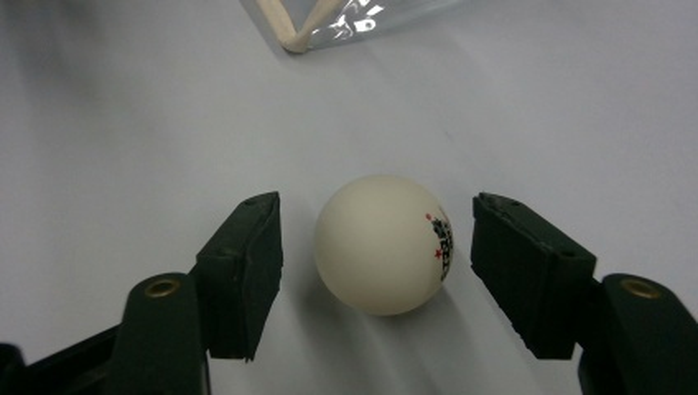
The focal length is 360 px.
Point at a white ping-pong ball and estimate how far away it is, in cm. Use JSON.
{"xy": [384, 244], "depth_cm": 8.6}
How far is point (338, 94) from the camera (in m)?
0.15
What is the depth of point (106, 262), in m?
0.12
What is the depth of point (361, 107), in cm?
15.1
